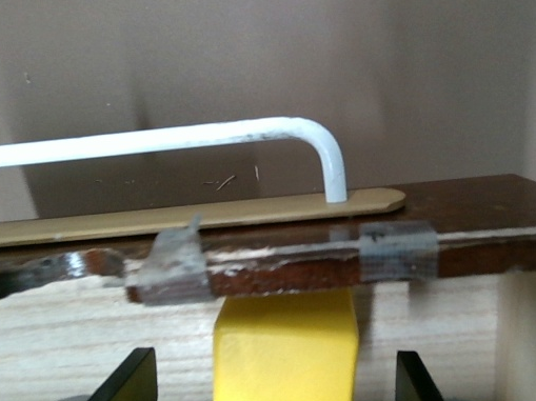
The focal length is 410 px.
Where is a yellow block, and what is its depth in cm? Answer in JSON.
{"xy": [284, 347], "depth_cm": 14.3}
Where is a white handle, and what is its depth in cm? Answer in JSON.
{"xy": [270, 128], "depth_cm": 13.1}
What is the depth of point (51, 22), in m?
0.269
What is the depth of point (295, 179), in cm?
29.5
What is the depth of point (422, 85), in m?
0.274
